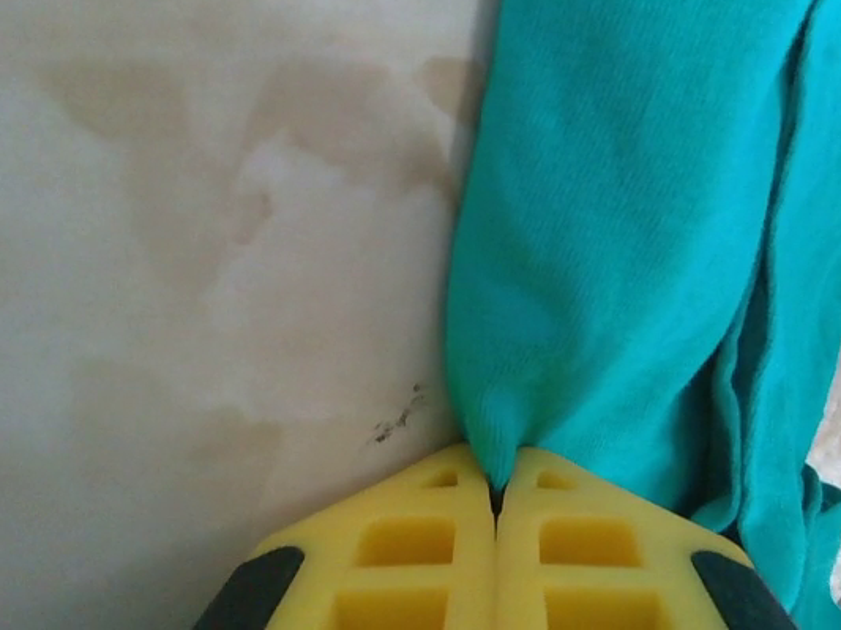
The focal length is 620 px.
[request] How far forward, along the gripper's axis, is the teal cloth near (742, 73) from the tips of the jaws?
[reply] 9 millimetres
[request] Before grasping the teal cloth near (742, 73), what lateral and vertical alignment move is needed?
[reply] 30 millimetres right; 59 millimetres up
